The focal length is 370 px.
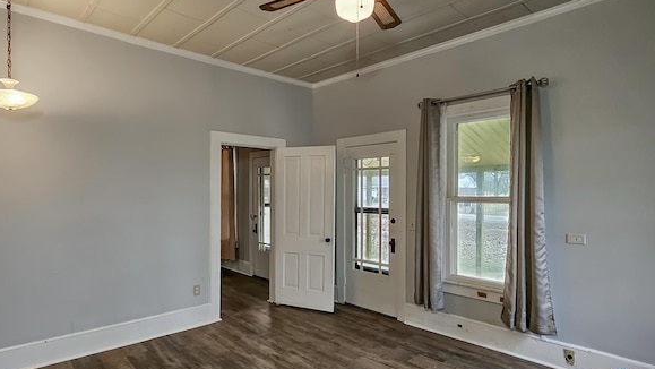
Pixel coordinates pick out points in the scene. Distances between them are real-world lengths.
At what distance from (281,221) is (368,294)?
1483mm

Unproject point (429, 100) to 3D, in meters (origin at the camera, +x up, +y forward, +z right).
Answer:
(0.90, 3.95, 1.08)

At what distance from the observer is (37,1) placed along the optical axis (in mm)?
3022

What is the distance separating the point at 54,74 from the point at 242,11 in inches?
70.9

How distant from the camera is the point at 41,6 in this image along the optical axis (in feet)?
10.2

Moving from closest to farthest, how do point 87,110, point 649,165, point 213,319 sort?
point 649,165 < point 87,110 < point 213,319

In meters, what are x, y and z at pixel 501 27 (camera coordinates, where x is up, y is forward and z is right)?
(1.48, 3.53, 1.64)

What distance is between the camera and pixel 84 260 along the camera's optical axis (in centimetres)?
338

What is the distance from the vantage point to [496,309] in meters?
3.56

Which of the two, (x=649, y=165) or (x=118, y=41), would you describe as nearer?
(x=649, y=165)

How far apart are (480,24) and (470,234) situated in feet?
6.75

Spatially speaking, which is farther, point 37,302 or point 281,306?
point 281,306

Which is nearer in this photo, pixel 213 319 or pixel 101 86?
pixel 101 86

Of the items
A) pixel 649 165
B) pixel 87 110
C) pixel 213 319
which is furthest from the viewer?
pixel 213 319

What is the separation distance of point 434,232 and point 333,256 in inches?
54.1

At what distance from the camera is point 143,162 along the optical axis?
12.4 feet

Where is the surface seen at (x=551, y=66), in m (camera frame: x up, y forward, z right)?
(1.03, 3.26, 1.95)

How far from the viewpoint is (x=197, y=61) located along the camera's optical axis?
165 inches

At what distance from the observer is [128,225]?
3.65 meters

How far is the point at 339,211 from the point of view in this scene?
498cm

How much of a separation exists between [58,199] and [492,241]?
162 inches

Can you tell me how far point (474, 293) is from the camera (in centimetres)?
371

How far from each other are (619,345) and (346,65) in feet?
12.5
